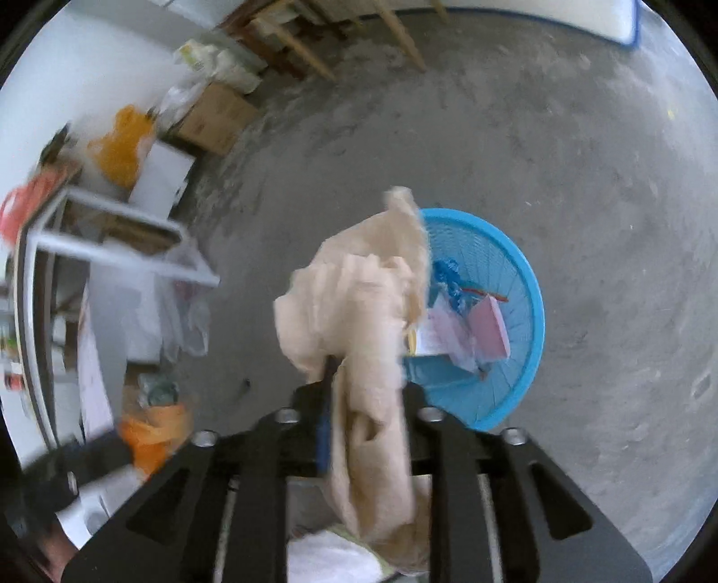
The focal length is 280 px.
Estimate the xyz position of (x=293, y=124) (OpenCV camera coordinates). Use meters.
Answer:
(-0.213, -0.583, 0.792)

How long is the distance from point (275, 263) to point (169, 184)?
0.985 meters

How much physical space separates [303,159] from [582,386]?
0.844 meters

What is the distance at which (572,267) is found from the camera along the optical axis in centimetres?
33.8

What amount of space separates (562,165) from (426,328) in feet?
1.294

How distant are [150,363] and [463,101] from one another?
1.592 metres

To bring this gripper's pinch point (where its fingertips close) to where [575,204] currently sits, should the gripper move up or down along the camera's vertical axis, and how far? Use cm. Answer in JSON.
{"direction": "up", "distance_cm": 19.2}

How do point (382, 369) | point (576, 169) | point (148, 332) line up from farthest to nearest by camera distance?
point (148, 332) → point (576, 169) → point (382, 369)

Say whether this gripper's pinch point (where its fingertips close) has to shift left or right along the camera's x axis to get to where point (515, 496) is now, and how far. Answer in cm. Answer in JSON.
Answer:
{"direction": "right", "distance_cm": 3.7}

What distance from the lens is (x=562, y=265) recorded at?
34.8 centimetres

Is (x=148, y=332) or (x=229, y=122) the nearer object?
(x=229, y=122)

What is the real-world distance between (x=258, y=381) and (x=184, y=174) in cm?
115.6

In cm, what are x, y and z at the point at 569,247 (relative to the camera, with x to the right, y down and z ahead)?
(34.6, -7.8, 34.3)

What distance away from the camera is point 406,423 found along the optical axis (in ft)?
0.259

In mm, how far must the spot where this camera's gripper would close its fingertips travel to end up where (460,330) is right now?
276

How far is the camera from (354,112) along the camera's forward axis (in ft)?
2.116

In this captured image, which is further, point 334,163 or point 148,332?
point 148,332

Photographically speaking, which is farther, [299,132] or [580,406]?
[299,132]

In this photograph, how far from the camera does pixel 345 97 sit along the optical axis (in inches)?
26.78

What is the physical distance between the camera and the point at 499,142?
1.393ft

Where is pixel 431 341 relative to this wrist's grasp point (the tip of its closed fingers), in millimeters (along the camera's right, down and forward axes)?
(104, 25, 238)

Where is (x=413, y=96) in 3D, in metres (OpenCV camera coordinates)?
(0.143, -0.501, 0.548)

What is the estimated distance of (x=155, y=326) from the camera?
109.6 centimetres

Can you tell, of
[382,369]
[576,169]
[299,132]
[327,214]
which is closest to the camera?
[382,369]

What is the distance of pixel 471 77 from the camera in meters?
0.466

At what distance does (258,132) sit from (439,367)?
106.4cm

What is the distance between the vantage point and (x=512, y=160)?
409mm
